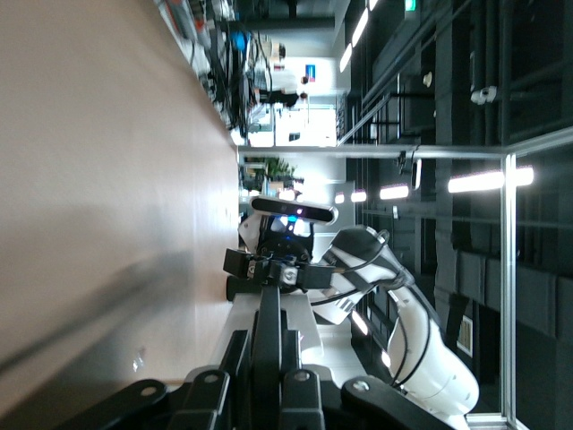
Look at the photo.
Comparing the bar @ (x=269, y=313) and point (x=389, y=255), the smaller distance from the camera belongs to the bar @ (x=269, y=313).
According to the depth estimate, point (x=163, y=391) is 111mm from the camera.
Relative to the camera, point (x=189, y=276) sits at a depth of 648mm.
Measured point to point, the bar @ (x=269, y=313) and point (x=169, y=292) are 391mm apart.
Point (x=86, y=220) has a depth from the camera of 294mm.
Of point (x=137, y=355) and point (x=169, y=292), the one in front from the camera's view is point (x=137, y=355).
